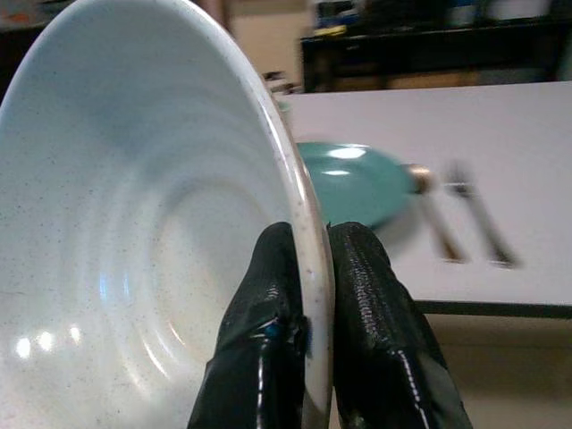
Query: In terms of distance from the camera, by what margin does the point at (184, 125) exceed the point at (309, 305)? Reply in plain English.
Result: Relative to the point at (309, 305), the point at (184, 125) is further back by 0.063 meters.
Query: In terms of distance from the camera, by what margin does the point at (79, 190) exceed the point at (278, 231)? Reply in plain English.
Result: Relative to the point at (278, 231), the point at (79, 190) is further back by 0.078 meters.
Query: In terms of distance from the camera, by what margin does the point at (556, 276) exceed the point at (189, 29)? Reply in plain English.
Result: Relative to the point at (189, 29), the point at (556, 276) is further back by 0.207 meters.
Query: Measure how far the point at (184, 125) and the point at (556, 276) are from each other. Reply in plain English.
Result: A straight line from the point at (184, 125) to the point at (556, 276) would be 0.309 meters long.
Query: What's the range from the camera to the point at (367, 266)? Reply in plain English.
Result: Relative to the camera, the point at (367, 266) sits at a depth of 0.068 meters.
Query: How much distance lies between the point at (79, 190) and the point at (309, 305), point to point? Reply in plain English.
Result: The distance separating the point at (79, 190) and the point at (309, 305) is roughly 0.132 meters.
